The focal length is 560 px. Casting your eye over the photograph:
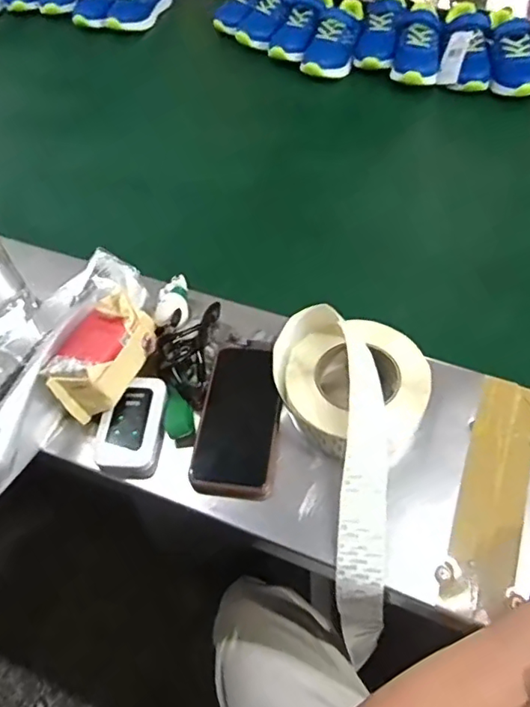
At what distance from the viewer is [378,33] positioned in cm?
94.7

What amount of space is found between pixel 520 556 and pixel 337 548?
6.23 inches

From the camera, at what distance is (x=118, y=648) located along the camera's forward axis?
1.00 m

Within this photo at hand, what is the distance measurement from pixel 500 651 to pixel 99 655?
0.82 meters

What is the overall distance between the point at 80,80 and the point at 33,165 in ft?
0.60

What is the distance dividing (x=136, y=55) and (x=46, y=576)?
979mm

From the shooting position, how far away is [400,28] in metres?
0.94

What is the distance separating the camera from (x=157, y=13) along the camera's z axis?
1.10 metres

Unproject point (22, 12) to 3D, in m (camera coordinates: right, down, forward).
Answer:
(-0.498, -0.699, 1.148)

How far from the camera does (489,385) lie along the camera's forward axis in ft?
1.89

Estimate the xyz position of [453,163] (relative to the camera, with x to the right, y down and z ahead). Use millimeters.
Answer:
(305, -307, 906)

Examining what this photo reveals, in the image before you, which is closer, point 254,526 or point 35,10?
point 254,526

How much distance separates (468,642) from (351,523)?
126 mm

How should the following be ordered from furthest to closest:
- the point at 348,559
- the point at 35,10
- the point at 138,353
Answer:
the point at 35,10 → the point at 138,353 → the point at 348,559

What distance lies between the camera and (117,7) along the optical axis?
1.08 metres

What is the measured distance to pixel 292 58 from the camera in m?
0.97

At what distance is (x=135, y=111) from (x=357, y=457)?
869mm

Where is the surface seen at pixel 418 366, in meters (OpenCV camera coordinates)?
(0.150, 0.013, 0.550)

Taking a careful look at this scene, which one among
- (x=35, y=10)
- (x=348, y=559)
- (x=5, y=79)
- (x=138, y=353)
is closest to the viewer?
(x=348, y=559)

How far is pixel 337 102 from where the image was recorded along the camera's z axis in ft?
3.22

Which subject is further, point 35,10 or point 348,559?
point 35,10

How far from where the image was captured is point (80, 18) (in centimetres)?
109.3

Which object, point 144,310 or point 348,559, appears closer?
point 348,559
